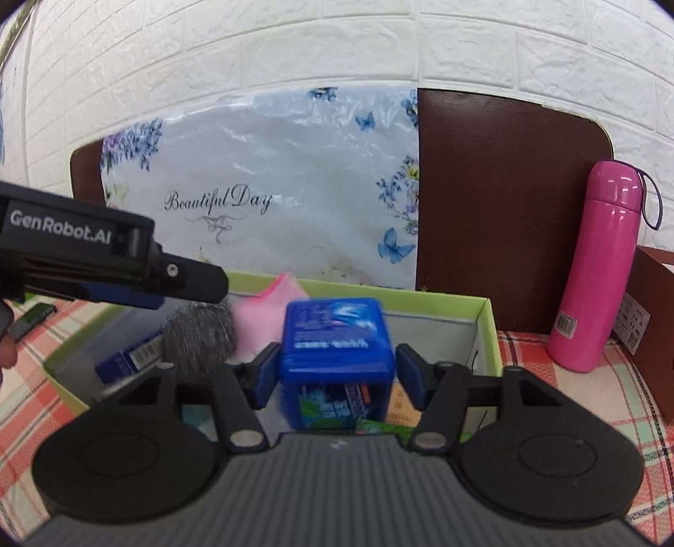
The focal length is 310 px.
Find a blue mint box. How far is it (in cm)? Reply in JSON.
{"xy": [338, 365], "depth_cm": 11.7}
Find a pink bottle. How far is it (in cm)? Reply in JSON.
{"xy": [586, 344], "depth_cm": 21.5}
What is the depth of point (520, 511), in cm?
3.2
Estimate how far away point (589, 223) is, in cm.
21.1
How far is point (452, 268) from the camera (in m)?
0.307
